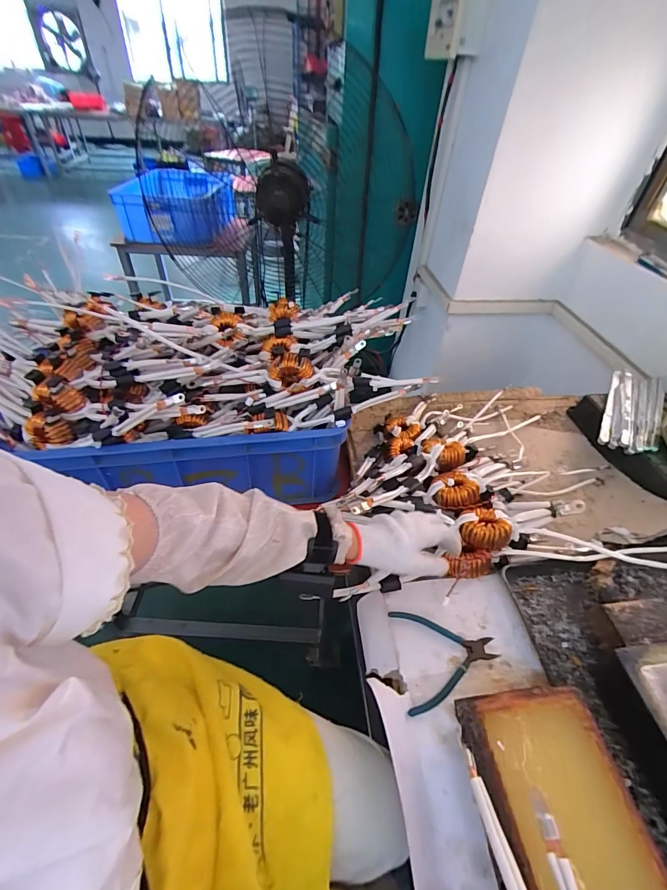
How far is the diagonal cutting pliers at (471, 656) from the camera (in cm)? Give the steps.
Edges: (388, 613), (499, 655)
Real span across the line of sight ~ 15.9 cm
Span in pixels = sqrt((499 - 388)**2 + (655 - 613)**2) = 119 px
Focal length ~ 390 px
Distance from the camera = focal length * real span / span in pixels = 390 * 15.9 / 119 = 52.1 cm
